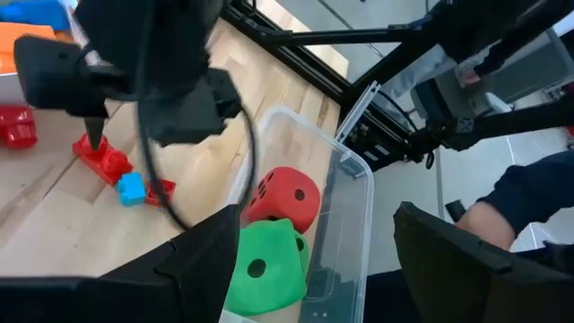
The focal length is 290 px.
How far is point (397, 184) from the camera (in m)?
2.169
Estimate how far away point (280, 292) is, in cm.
27.0
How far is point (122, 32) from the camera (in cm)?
15.2
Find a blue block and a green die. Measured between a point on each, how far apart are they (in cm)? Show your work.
Blue block: at (130, 187), depth: about 34.3 cm
Green die: at (267, 286), depth: about 26.9 cm
Offset across the image: about 18.9 cm
Depth offset = 34.3 - 26.9 = 7.4 cm
Distance = sqrt(offset across the image^2 + depth offset^2) = sqrt(18.9^2 + 7.4^2) = 20.3 cm
